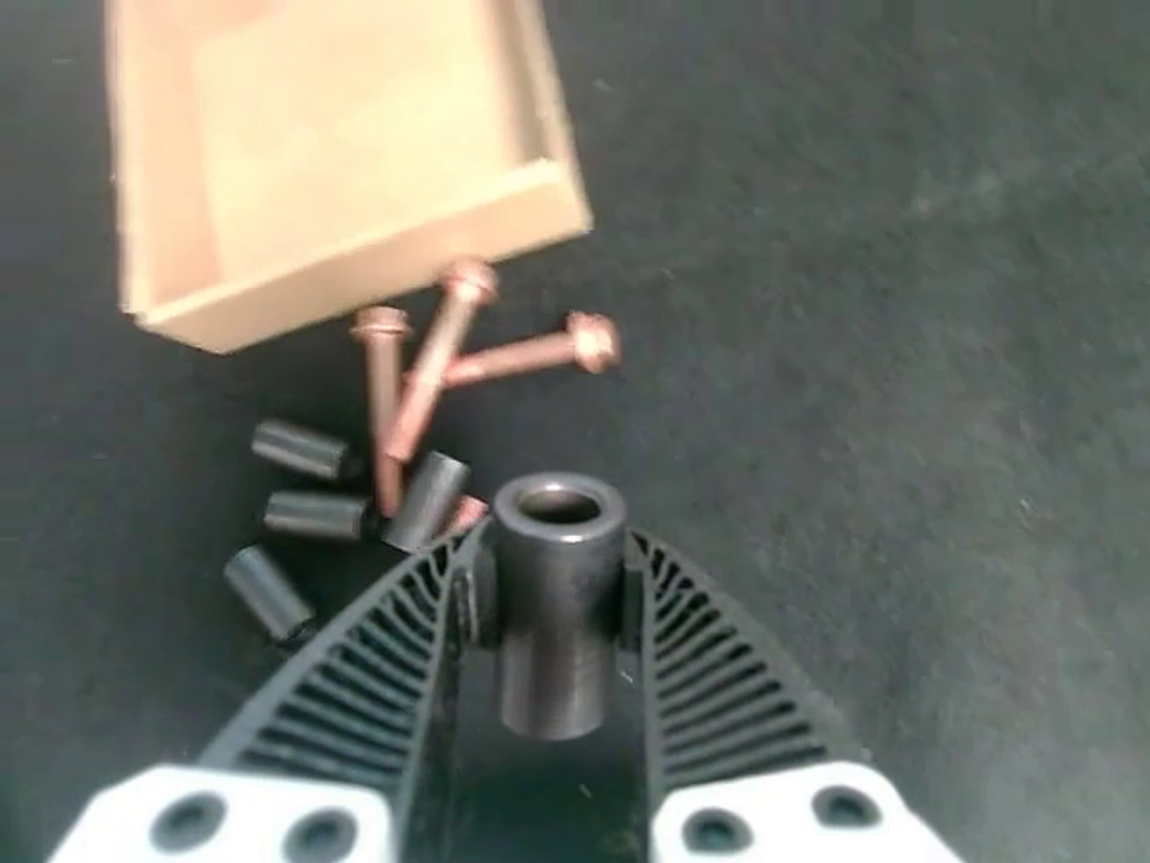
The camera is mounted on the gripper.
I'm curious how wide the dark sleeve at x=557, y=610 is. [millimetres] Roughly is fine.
19
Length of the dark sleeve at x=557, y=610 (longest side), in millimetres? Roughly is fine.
44
